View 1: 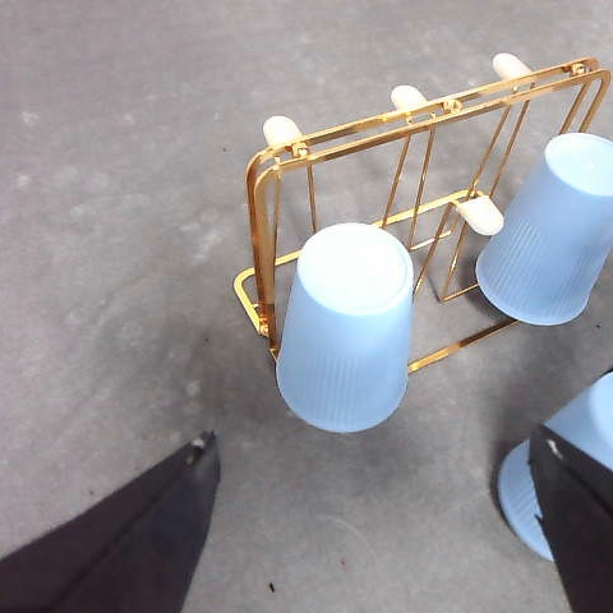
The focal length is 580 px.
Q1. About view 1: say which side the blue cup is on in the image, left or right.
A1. Right.

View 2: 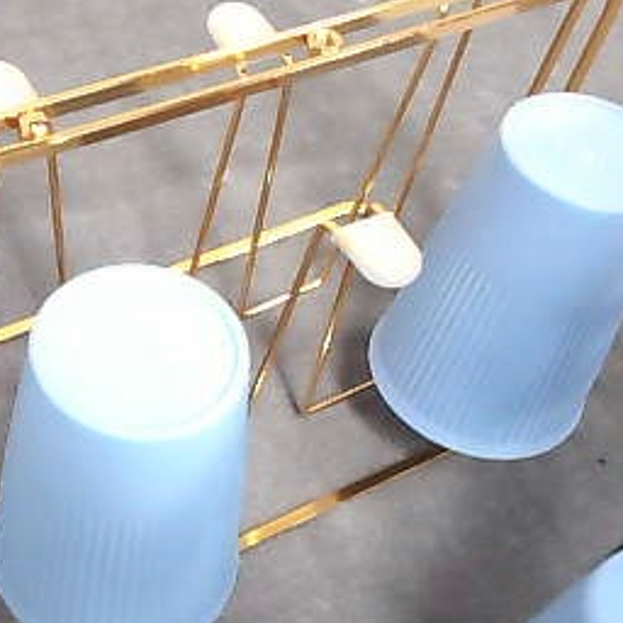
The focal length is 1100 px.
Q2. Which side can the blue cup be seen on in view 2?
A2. Right.

